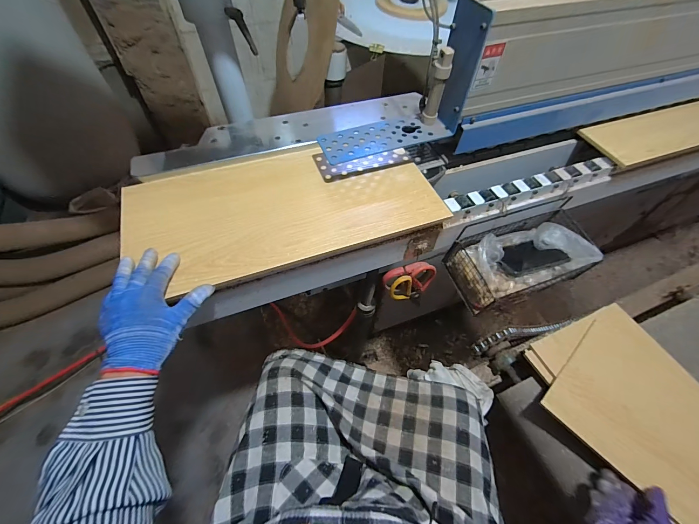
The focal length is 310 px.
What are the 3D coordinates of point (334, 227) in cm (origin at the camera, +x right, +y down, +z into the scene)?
(-2.4, -5.4, 48.4)

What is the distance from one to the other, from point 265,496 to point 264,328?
3.236 feet

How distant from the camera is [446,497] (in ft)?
1.55

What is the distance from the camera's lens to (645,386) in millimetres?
554

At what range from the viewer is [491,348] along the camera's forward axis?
660mm

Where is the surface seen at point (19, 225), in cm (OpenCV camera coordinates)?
(-131.0, -14.5, 123.8)

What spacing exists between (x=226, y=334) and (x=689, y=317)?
4.799 ft

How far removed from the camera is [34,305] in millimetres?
1334

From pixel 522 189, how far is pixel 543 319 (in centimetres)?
116.4

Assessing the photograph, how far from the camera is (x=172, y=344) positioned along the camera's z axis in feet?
1.25

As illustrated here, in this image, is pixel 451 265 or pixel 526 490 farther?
pixel 526 490

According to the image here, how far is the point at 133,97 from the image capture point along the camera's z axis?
1.80m

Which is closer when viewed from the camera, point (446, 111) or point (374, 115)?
point (446, 111)

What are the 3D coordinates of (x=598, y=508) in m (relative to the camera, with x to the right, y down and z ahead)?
(0.365, 0.361, 0.457)

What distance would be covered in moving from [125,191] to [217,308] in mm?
245

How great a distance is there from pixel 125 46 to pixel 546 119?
5.960 ft

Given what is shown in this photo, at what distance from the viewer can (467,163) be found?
612mm

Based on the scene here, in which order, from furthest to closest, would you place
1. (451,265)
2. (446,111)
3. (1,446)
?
(1,446)
(451,265)
(446,111)

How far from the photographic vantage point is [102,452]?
1.025 ft

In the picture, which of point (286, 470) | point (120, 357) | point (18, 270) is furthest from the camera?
point (18, 270)

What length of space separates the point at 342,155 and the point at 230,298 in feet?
0.95

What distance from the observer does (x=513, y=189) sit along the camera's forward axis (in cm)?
56.9

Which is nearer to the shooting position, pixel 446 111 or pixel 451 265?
pixel 446 111
